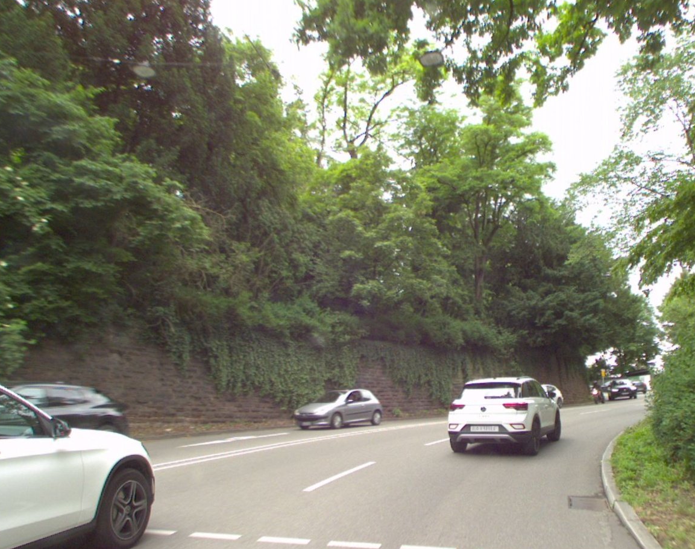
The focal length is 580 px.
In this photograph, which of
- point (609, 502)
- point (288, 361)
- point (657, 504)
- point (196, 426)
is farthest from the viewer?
point (288, 361)

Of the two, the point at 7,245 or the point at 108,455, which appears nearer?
the point at 108,455

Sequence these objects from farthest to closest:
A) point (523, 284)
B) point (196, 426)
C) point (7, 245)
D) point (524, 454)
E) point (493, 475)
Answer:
point (523, 284) > point (196, 426) > point (7, 245) > point (524, 454) > point (493, 475)

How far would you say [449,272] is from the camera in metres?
30.9

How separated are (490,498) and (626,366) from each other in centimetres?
7492

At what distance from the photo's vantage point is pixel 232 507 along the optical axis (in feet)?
21.9

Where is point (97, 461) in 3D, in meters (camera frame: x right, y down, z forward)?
(-2.09, 1.55, 4.83)

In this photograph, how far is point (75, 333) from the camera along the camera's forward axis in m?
17.0

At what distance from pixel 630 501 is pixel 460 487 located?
2277mm

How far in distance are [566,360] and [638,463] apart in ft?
117

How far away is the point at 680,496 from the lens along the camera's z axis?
6222 mm

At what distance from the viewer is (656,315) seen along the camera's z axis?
2858 inches

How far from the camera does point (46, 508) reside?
4.21m

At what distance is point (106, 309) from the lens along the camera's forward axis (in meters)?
18.3

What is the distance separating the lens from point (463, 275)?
3646 centimetres

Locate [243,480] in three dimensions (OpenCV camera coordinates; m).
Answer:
(-1.56, 3.07, 8.56)

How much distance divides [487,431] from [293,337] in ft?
49.6

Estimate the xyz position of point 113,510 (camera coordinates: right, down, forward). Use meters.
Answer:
(-2.04, 2.03, 4.94)

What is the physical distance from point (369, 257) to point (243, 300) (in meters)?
9.41

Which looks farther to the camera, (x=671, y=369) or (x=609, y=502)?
(x=671, y=369)

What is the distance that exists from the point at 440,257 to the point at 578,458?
24.7 meters

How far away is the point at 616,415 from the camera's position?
767 inches

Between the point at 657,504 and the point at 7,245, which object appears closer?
the point at 657,504
